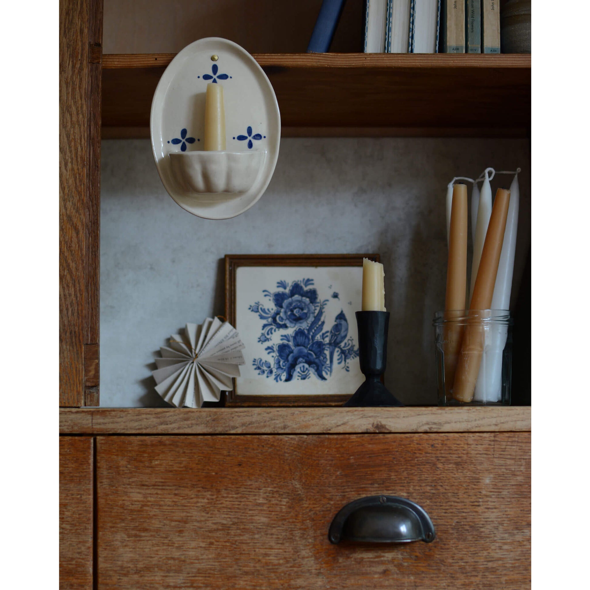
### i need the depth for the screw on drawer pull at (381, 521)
approximately 72.0 cm

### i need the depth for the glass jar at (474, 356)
approximately 84.6 cm

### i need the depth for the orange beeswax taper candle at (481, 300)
approximately 85.7 cm

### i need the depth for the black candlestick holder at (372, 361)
approximately 87.2 cm

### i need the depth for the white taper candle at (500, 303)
approximately 88.0 cm

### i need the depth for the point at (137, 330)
approximately 103.0 cm

